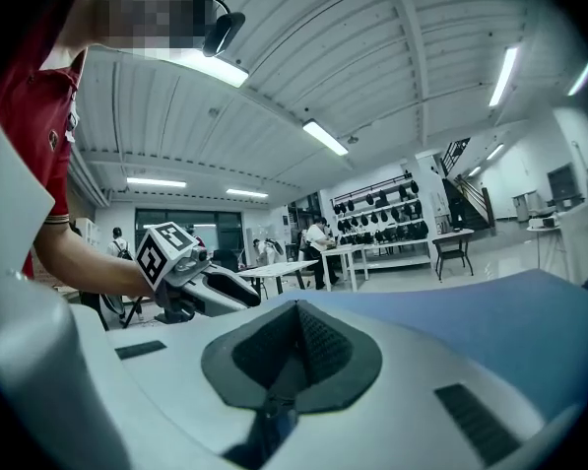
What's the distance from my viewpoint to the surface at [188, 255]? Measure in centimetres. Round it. 20 cm
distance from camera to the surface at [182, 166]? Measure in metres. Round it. 2.48 m
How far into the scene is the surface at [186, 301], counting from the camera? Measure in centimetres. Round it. 17 cm
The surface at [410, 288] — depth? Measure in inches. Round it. 74 in
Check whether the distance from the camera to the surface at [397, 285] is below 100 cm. Nope
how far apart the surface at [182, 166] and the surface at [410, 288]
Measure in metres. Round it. 4.70 m
